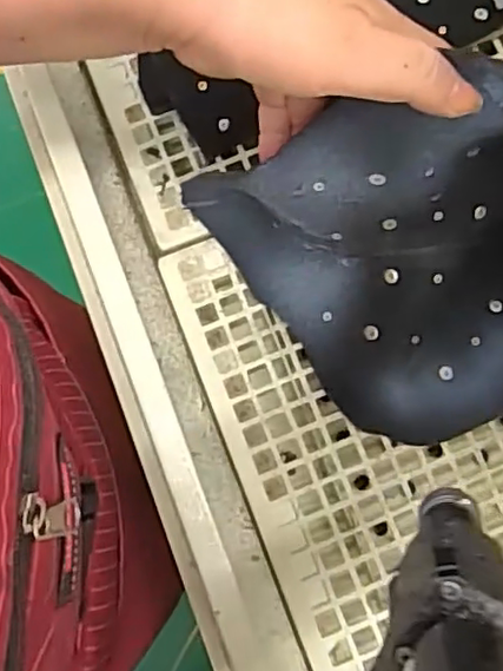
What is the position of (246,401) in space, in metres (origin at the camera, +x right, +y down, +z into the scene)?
(-0.002, 0.034, 0.371)

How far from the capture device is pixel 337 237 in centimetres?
32.1

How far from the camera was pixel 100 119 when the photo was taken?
407 millimetres

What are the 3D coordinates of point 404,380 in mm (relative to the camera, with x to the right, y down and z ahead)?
(74, 21, 343)

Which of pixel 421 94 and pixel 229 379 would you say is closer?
pixel 421 94

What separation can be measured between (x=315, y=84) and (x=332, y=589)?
24.3 cm

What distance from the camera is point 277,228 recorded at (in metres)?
0.362

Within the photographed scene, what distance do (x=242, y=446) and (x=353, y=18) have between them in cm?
22.0

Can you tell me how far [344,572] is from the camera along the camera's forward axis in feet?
1.175

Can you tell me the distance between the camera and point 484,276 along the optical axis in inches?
14.79

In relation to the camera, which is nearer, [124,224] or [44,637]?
[44,637]

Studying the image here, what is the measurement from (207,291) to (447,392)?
5.33 inches

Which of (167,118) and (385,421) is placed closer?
(385,421)

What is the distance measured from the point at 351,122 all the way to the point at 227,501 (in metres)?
0.198

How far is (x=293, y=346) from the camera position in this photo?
1.229ft

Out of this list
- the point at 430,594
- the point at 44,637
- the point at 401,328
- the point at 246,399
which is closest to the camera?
the point at 430,594

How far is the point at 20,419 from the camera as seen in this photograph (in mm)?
208

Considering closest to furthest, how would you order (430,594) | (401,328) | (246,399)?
(430,594), (401,328), (246,399)

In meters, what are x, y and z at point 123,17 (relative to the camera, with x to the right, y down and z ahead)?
(-0.043, -0.107, 0.235)

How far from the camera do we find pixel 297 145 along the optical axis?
0.922 feet

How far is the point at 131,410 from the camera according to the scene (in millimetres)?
384

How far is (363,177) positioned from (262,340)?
0.384 feet

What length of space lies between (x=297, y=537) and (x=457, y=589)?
0.605 ft
